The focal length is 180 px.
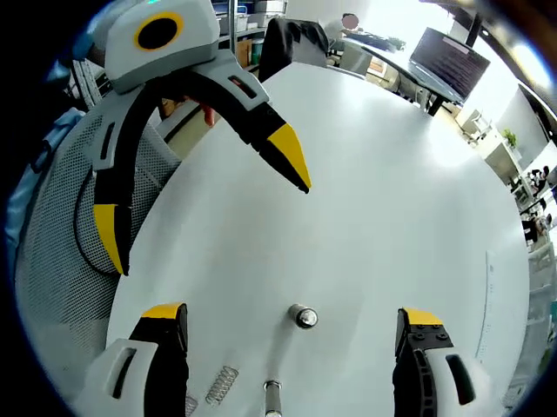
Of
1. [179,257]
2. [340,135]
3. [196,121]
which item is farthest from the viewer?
[196,121]

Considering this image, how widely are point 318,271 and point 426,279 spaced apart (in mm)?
149

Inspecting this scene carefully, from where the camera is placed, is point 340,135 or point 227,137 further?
point 340,135

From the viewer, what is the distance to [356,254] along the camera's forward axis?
7.36 inches

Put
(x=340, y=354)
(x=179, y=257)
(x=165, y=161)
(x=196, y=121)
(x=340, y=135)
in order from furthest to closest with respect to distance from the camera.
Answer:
1. (x=196, y=121)
2. (x=340, y=135)
3. (x=165, y=161)
4. (x=179, y=257)
5. (x=340, y=354)

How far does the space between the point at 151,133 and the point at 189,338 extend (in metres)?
0.249

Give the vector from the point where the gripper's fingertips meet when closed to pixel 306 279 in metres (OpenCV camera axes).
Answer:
(0.015, -0.005, 0.048)

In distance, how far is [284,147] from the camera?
4.43 inches

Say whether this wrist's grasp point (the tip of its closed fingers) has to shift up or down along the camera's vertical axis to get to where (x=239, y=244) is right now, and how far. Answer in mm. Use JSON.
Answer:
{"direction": "up", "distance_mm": 38}

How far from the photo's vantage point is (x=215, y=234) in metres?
0.184

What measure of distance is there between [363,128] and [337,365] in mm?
357

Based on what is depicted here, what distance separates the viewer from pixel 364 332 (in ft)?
0.501

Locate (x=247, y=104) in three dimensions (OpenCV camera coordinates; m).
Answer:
(-0.025, -0.075, 0.100)

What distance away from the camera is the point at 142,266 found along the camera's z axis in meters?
0.159

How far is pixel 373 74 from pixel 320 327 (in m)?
4.121

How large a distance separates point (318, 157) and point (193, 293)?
0.737 feet

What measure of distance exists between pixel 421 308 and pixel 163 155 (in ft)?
1.289

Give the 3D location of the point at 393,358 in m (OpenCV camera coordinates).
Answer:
(0.121, 0.155, 0.138)

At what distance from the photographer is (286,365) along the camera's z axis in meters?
0.136

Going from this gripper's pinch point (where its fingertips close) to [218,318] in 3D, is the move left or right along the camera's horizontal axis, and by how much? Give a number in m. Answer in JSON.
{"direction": "left", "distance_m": 0.070}

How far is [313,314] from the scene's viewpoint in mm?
107

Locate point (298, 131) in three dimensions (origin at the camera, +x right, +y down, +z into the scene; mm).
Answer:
(18, -138, 259)

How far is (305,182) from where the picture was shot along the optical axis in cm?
12.4

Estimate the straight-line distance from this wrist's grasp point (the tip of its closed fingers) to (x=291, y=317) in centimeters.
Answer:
4.2

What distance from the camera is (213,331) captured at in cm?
14.3

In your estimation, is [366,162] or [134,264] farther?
[366,162]

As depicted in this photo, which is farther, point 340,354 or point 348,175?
point 348,175
